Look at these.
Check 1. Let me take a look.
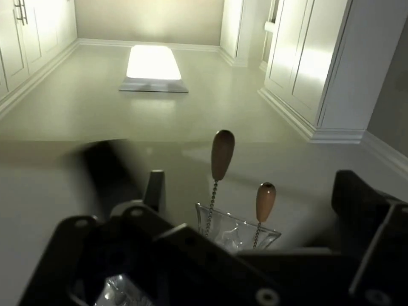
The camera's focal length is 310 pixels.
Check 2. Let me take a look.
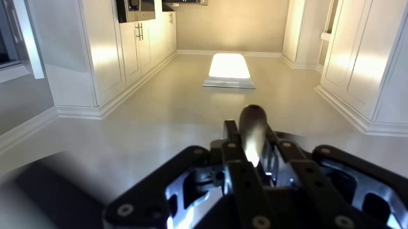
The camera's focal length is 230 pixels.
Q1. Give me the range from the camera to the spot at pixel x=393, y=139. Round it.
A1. 1.5 m

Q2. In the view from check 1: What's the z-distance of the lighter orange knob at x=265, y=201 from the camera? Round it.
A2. 0.3 m

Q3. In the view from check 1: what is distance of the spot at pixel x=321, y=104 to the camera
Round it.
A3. 1.8 m

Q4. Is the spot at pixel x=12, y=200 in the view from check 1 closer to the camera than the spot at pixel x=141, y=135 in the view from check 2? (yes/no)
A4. Yes

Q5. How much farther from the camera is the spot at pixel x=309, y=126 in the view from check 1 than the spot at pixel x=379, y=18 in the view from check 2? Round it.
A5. 0.4 m

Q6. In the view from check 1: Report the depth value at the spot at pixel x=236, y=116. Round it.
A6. 2.2 m

